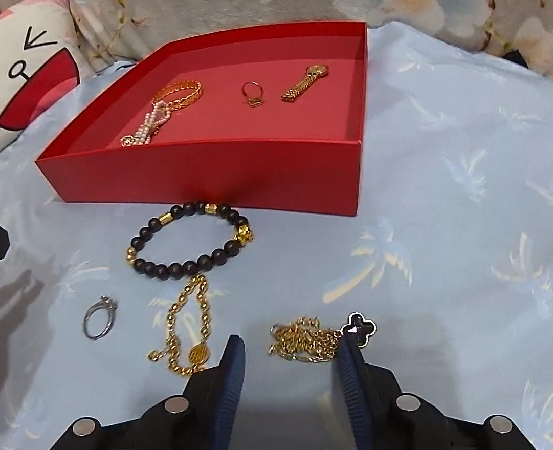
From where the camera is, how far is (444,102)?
0.802 ft

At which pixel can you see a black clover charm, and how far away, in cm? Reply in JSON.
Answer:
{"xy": [360, 328], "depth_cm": 12.6}

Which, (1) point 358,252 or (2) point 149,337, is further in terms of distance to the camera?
(1) point 358,252

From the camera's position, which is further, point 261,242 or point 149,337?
point 261,242

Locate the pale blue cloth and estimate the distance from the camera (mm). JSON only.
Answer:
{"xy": [494, 281], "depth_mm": 130}

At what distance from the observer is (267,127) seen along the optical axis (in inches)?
9.56

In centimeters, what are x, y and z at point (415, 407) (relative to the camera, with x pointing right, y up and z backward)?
(3.6, -4.7, -6.7)

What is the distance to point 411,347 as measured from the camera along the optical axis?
0.116 metres

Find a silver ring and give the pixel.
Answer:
(101,317)

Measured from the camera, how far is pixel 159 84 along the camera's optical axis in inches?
13.47

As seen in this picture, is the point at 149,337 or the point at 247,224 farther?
the point at 247,224

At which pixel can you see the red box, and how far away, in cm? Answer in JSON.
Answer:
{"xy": [208, 173], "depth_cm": 17.1}

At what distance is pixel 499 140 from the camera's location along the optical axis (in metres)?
0.203

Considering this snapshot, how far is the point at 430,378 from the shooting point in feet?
0.342

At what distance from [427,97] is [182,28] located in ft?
1.397

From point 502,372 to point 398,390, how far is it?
0.066 metres

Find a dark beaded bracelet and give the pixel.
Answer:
(190, 242)

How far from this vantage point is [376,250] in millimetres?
155

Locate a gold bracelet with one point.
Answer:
(187, 332)

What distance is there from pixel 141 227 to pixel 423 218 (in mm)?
171

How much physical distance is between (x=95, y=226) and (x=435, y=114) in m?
0.281

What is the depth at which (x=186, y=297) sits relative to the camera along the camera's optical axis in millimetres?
148

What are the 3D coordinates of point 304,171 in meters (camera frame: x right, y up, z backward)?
(0.013, 0.026, -0.155)
